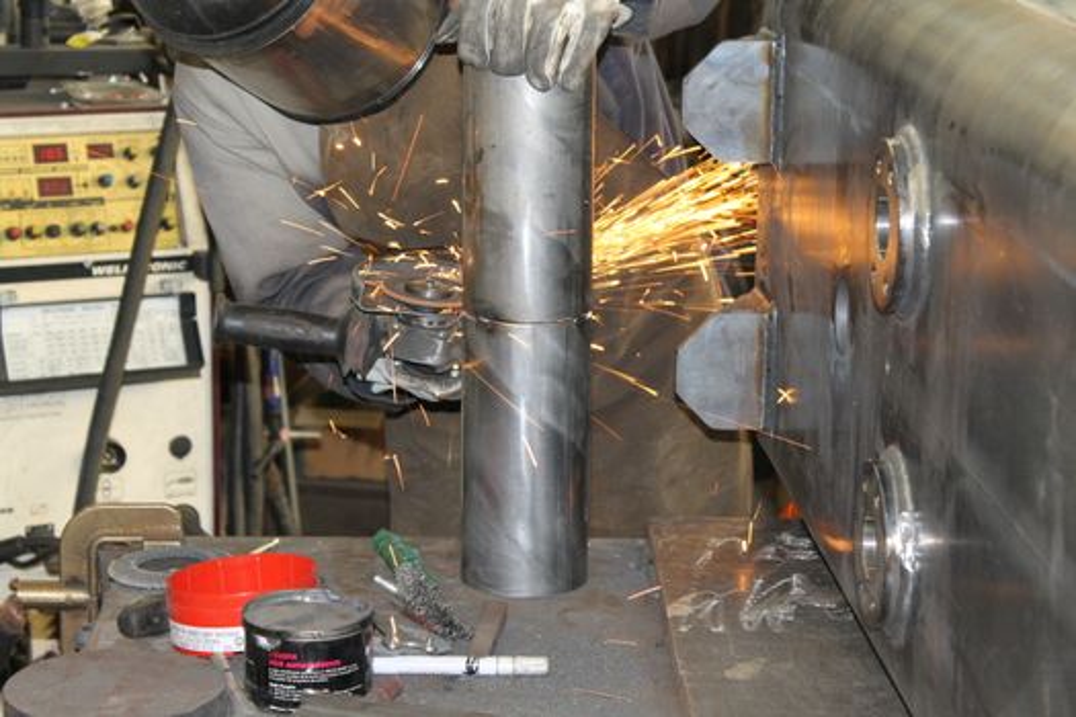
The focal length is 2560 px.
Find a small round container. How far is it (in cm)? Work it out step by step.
Position in the image: (228, 597)
Edge pixels: (171, 629), (304, 556)
Span in pixels = √((304 − 171)² + (629 − 556)²) = 152 px
True span ≈ 11.0 cm
Distance from the camera = focal length × true span ÷ span in pixels = 2560 × 11.0 ÷ 152 = 185.3 cm
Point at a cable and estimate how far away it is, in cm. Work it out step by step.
Position in the image: (128, 308)
Edge pixels: (78, 509), (173, 107)
Span in pixels = √((173 − 78)² + (509 − 107)²) = 413 px
True span ≈ 44.8 cm
Distance from the camera = focal length × true span ÷ span in pixels = 2560 × 44.8 ÷ 413 = 277.7 cm
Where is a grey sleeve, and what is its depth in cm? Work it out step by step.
Position in the image: (265, 201)
Edge pixels: (191, 66), (343, 390)
Span in pixels = √((343 − 191)² + (390 − 66)²) = 358 px
True span ≈ 34.3 cm
Distance from the camera = focal length × true span ÷ span in pixels = 2560 × 34.3 ÷ 358 = 245.3 cm
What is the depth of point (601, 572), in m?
2.014
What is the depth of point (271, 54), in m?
2.062
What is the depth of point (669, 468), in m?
2.646
